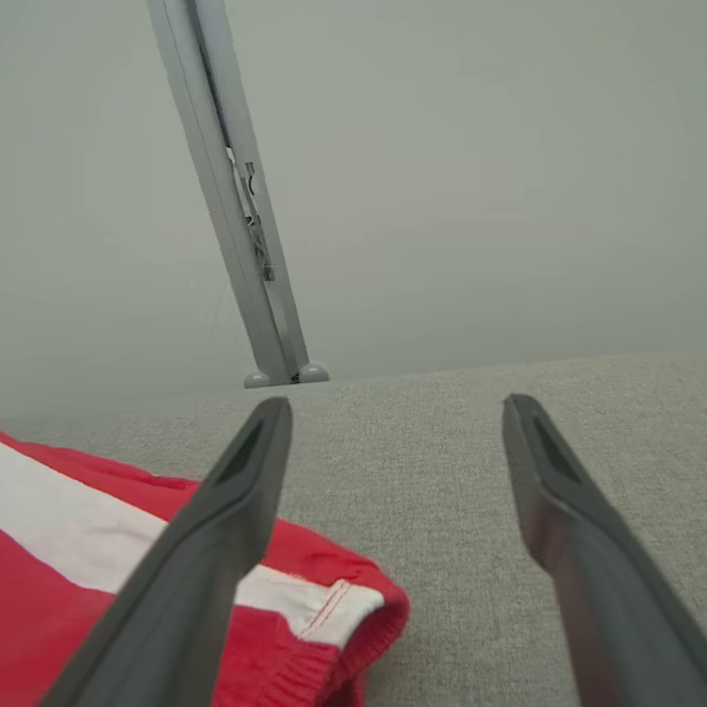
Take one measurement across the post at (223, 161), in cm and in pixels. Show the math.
Physical size ≈ 7.7 cm
Endpoints: (195, 169), (259, 152)
Size in pixels = √((259 − 195)² + (169 − 152)²) = 66 px
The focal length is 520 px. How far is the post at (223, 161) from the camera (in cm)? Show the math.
Distance = focal length × physical size / size in pixels = 520 × 7.7 / 66 = 60.7 cm
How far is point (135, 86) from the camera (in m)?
0.57
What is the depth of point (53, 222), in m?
0.65
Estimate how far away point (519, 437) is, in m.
0.09
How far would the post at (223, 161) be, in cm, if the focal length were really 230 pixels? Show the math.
Distance = focal length × physical size / size in pixels = 230 × 7.7 / 66 = 26.8 cm
